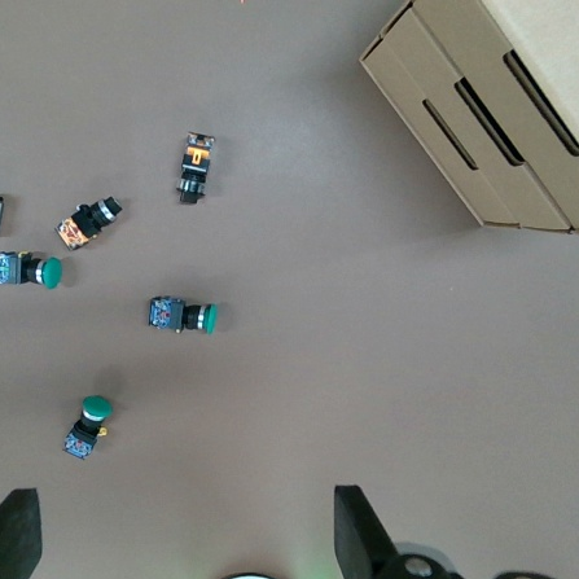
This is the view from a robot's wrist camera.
The end effector reaches the cardboard box located at (521, 154) with its fingertips after moving 0.26 m to the right, 0.16 m up and 0.26 m forward.
